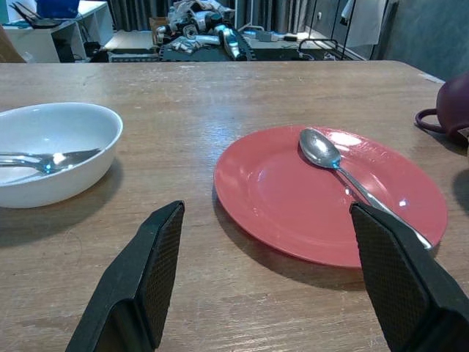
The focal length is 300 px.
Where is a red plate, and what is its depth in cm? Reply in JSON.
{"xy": [330, 192], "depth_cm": 26.8}
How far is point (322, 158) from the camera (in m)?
0.300
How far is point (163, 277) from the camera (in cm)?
8.2
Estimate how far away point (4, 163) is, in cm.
25.7
